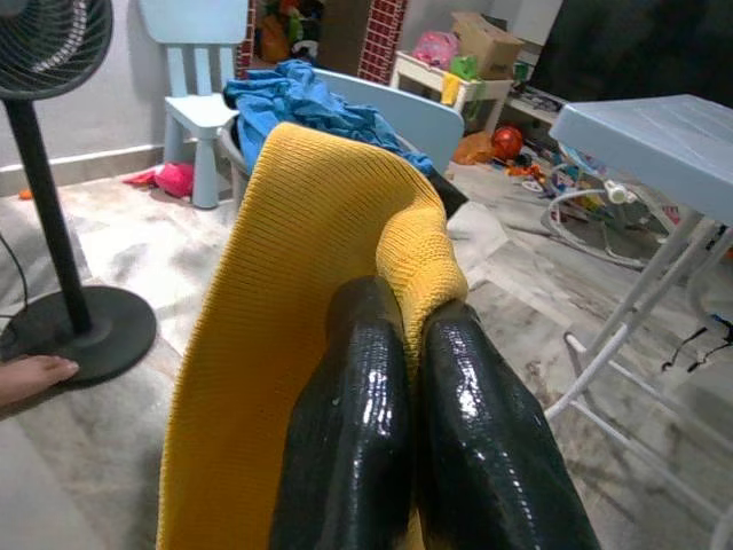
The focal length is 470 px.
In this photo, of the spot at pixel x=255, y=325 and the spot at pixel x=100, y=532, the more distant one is the spot at pixel x=100, y=532.
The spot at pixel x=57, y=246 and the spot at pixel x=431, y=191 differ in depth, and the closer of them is the spot at pixel x=431, y=191.
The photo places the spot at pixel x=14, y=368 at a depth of 0.842 m.
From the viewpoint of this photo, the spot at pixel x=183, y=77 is 1.425 m away.
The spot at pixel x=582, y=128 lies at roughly 0.560 m from the camera.
